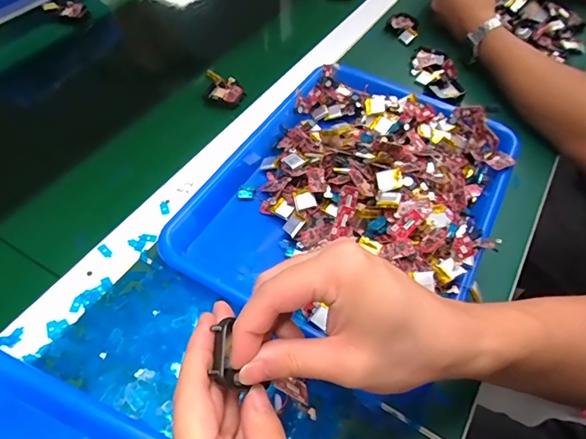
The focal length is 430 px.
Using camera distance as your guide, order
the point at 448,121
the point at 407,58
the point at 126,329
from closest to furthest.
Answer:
the point at 126,329 < the point at 448,121 < the point at 407,58

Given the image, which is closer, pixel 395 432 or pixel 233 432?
pixel 233 432

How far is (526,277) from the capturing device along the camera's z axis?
0.695 meters

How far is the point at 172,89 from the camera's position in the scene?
1.364 m

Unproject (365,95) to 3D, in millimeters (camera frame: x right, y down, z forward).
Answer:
(82, -140, 485)

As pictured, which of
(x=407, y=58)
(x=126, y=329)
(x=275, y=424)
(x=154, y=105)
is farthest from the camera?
(x=154, y=105)

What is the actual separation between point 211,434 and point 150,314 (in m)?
0.178

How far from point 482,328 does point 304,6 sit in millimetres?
1254

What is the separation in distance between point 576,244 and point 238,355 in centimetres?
63.3

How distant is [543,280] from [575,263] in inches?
2.06

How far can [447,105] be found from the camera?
48.6 centimetres

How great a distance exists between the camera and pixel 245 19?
130.0cm

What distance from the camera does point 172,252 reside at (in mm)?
353

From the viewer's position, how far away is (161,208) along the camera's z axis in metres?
0.415

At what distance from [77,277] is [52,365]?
0.244 ft

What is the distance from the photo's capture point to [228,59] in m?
1.376

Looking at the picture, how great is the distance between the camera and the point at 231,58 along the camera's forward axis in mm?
1373

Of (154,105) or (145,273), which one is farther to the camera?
(154,105)

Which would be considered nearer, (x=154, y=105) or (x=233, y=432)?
(x=233, y=432)

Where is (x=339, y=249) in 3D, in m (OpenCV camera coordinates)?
(0.023, 0.015, 0.212)

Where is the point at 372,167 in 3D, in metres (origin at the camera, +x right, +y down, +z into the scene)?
(0.074, -0.048, 0.396)

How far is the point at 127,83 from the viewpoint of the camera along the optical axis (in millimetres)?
1282

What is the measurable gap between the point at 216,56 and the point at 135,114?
12.32 inches
